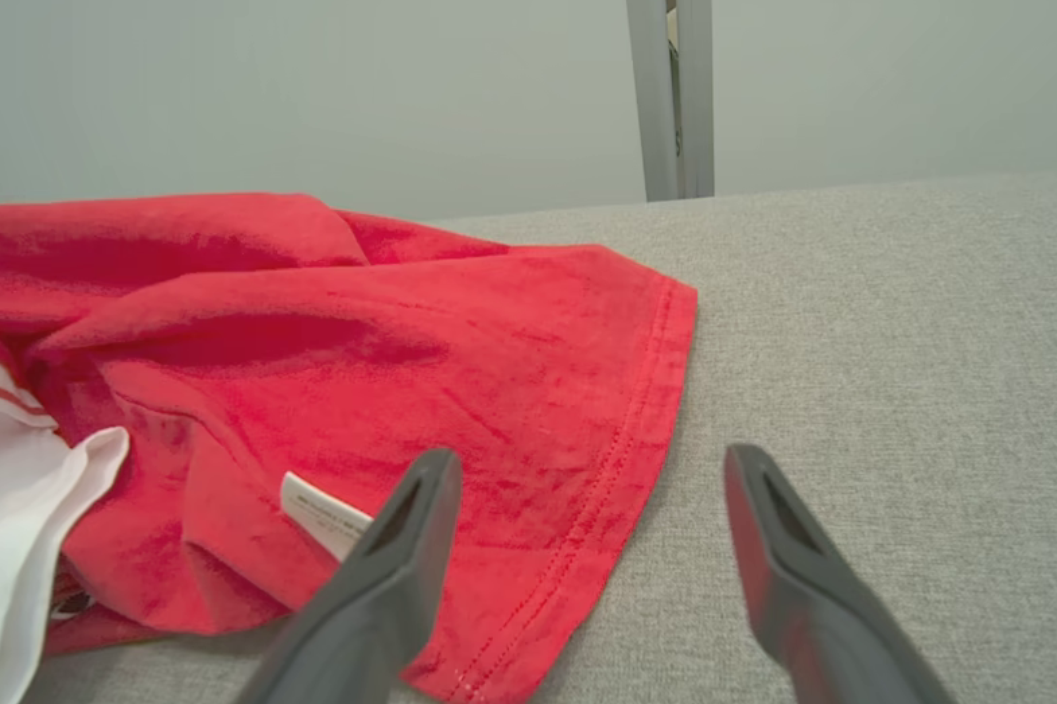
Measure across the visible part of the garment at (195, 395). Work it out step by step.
Real size ≈ 14.7 cm
Opposite edges: (156, 633), (229, 195)
Apparent size = √((229 - 156)² + (633 - 195)²) = 444 px
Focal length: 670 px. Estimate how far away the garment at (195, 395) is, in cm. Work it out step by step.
Distance from the camera = focal length × real size / apparent size = 670 × 14.7 / 444 = 22.2 cm
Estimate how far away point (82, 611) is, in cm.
21.4
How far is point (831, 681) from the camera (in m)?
0.073
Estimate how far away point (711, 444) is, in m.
0.237
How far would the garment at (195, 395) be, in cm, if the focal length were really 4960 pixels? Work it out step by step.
Distance from the camera = focal length × real size / apparent size = 4960 × 14.7 / 444 = 164.2 cm
